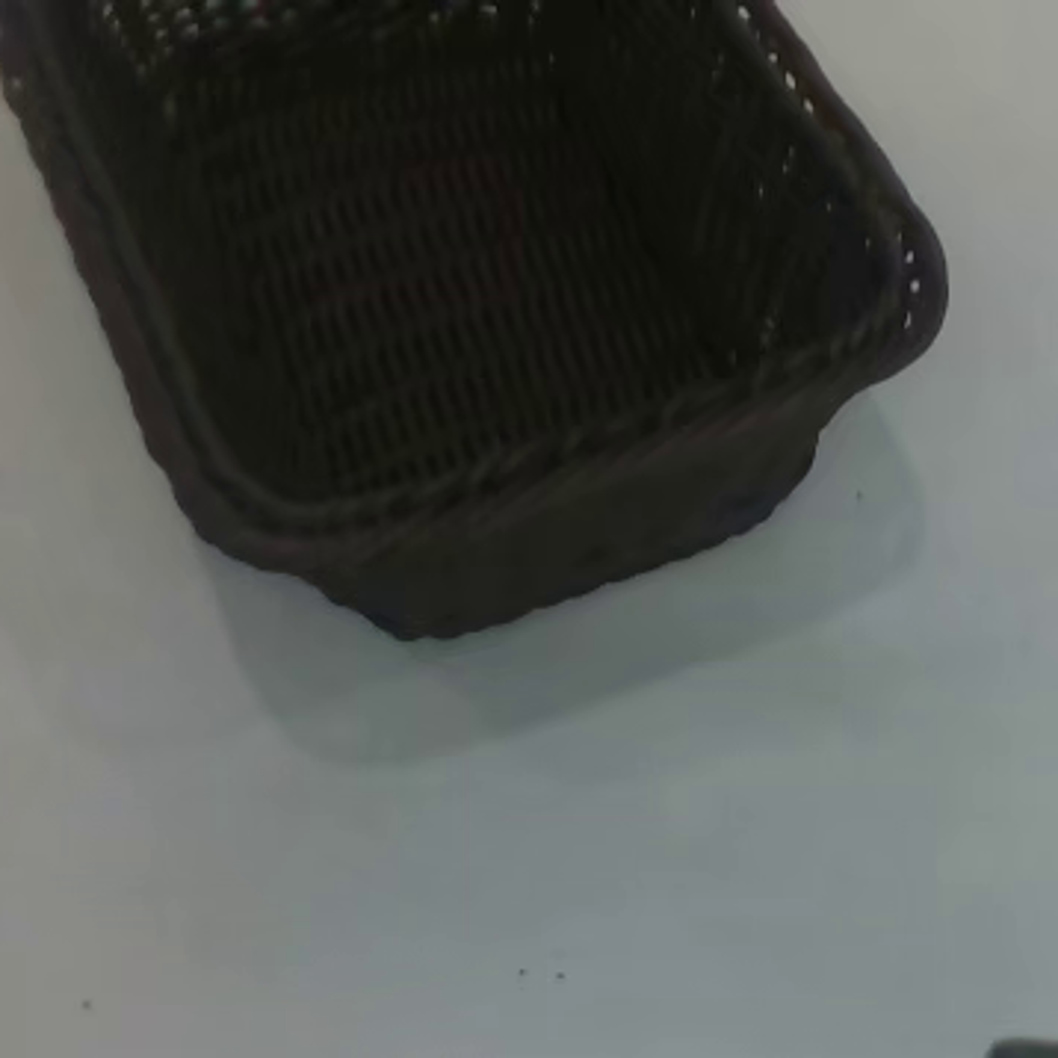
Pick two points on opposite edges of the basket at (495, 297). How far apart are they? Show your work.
True size ≈ 20.1 cm
Edge pixels: (101, 319), (941, 319)
Size in pixels = 941 - 101 = 840 px
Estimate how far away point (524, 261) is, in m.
0.567
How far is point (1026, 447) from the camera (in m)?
0.545
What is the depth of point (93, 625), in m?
0.504
